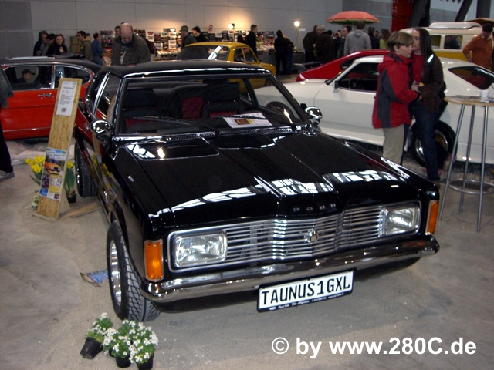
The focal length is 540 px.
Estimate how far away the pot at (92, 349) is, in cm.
274.6
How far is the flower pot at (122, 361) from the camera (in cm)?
269.1
